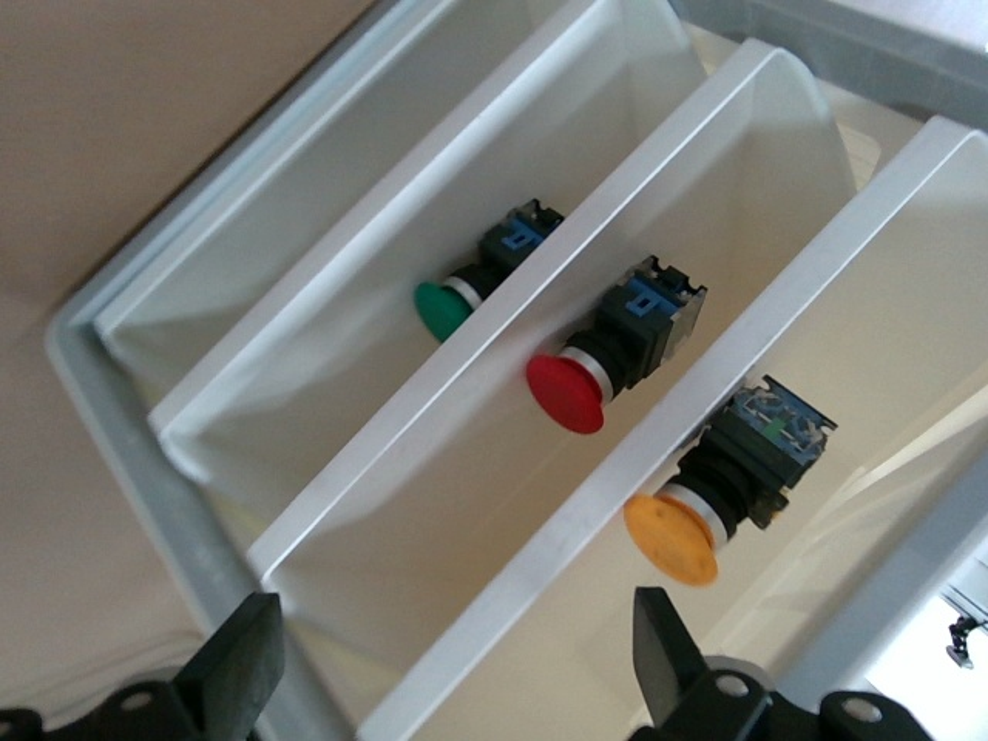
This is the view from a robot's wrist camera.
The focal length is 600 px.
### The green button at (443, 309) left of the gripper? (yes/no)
Yes.

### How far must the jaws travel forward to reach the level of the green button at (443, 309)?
About 11.3 cm, forward only.

